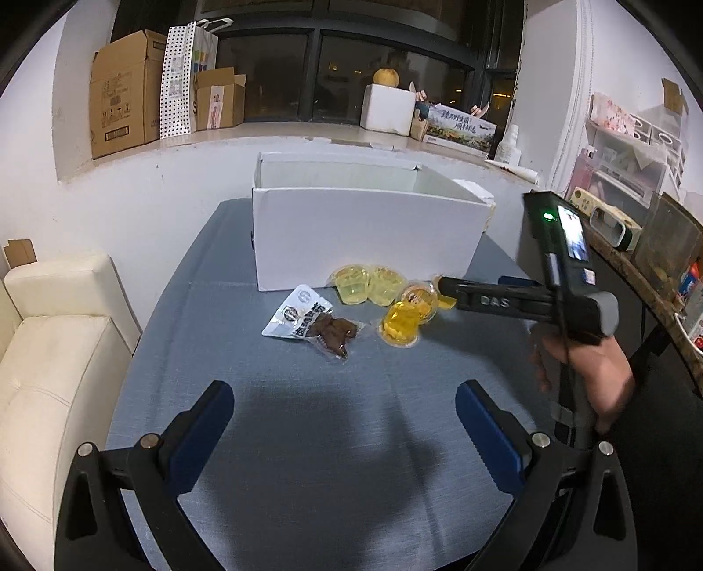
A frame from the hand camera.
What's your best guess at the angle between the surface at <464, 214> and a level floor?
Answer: 90°.
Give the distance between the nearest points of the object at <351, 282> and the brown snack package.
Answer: 3.6 cm.
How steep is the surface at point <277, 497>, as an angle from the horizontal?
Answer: 0°.
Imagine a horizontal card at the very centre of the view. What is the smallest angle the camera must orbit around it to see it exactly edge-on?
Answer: 37°.
